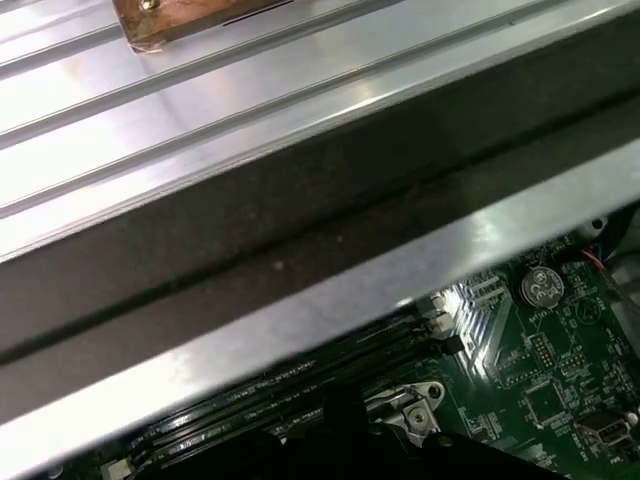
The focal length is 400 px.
* **which farther the spot at (x=64, y=71) or the spot at (x=375, y=305):** The spot at (x=64, y=71).
* **the spot at (x=444, y=340)/the spot at (x=85, y=55) closer to camera:** The spot at (x=444, y=340).
* **the spot at (x=518, y=415) z-depth:** 7.0 inches.
* **the spot at (x=448, y=25) depth value:** 9.0 inches.
* **distance the spot at (x=375, y=305) to the spot at (x=85, y=55):** 10.0 inches.
